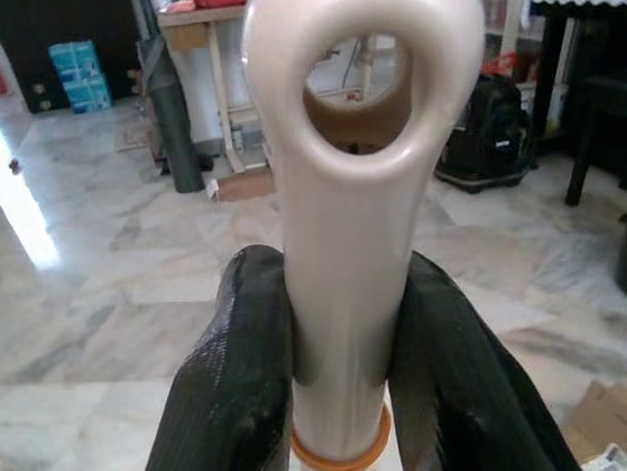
(1) what is distance between the spot at x=399, y=239 and the spot at x=45, y=367
I need it in mm. No need to be exact.
Solution: Somewhere around 1333mm.
(2) What's the camera depth reading for the spot at x=389, y=271? I need it in mm. No need to be exact.
Solution: Close to 71mm.
(3) camera to the spot at x=399, y=239 distance pls
I need it in mm. No need to be exact.
Solution: Maybe 68mm.
